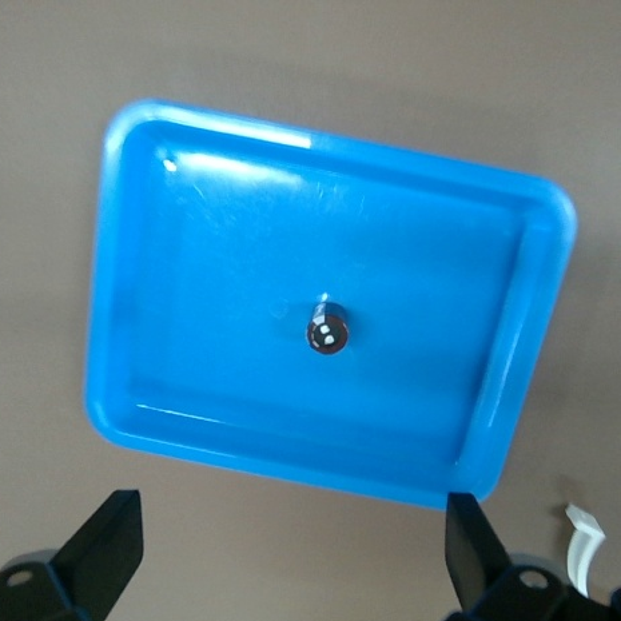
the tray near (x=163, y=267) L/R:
left
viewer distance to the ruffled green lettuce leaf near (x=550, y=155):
ruffled green lettuce leaf not visible
